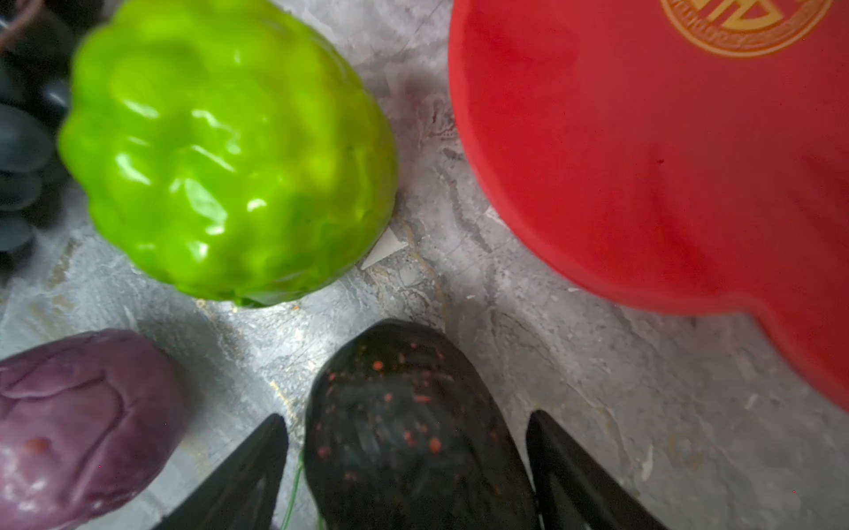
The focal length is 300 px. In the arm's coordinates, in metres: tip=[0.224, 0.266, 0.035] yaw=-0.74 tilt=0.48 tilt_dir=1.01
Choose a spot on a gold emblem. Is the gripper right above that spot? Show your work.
Gold emblem: pixel (735, 28)
Where the gripper would land: (401, 429)
Offset right in the image ≈ 0.115 m
Offset up in the image ≈ 0.126 m
Image right, in the arm's axes = (cos(yaw), sin(yaw)) = (cos(-0.74), sin(-0.74)) = (0.738, -0.674)
Image up, in the arm's axes = (-sin(yaw), cos(yaw)) = (0.674, 0.738)
Move = offset right × image right + offset up × image up = 0.115 × (0.738, -0.674) + 0.126 × (0.674, 0.738) = (0.170, 0.015) m
Target = tip + move = (0.224, 0.266) + (0.170, 0.015) = (0.394, 0.281) m
Length of the move = √(0.170² + 0.015²) = 0.171 m
Lined up (within 0.02 m)? 0.171 ≥ 0.02, so no
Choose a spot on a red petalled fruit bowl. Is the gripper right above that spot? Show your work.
Red petalled fruit bowl: pixel (652, 124)
Where the gripper would land: (401, 429)
Offset right in the image ≈ 0.089 m
Offset up in the image ≈ 0.096 m
Image right, in the arm's axes = (cos(yaw), sin(yaw)) = (cos(-0.74), sin(-0.74)) = (0.738, -0.674)
Image up, in the arm's axes = (-sin(yaw), cos(yaw)) = (0.674, 0.738)
Move = offset right × image right + offset up × image up = 0.089 × (0.738, -0.674) + 0.096 × (0.674, 0.738) = (0.130, 0.011) m
Target = tip + move = (0.224, 0.266) + (0.130, 0.011) = (0.354, 0.277) m
Length of the move = √(0.130² + 0.011²) = 0.130 m
Lined up (within 0.02 m)? 0.130 ≥ 0.02, so no
